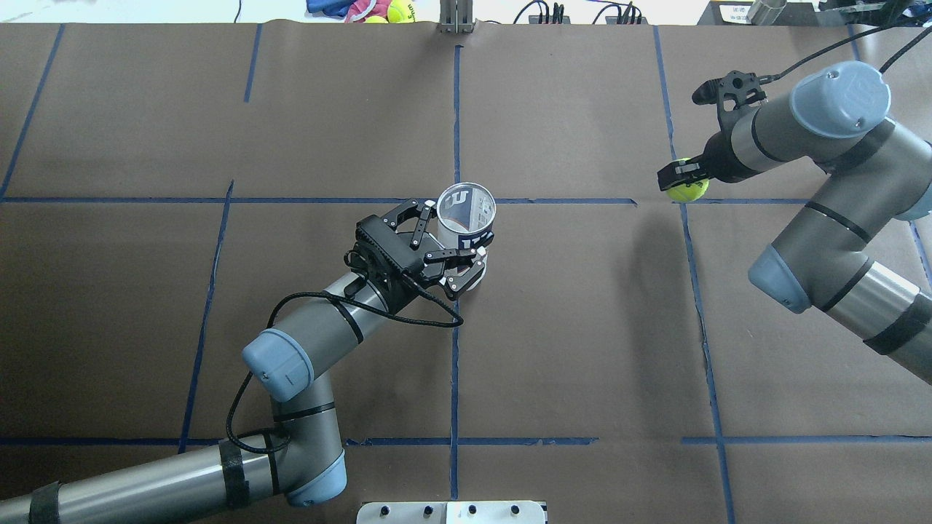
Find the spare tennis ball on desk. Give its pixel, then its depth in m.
(399, 11), 1.111 m
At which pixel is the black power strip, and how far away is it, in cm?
(536, 13), 115.1 cm
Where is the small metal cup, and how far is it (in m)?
(760, 9), 1.077 m
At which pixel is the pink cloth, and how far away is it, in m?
(356, 9), 1.168 m
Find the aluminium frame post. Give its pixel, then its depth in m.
(456, 16), 0.992 m
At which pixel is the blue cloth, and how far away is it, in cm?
(339, 8), 117.4 cm
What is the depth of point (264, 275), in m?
0.85
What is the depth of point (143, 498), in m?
0.53
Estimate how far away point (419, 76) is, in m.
0.99
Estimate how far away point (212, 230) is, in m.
0.87
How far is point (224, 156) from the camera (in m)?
0.93
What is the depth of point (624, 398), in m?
0.78
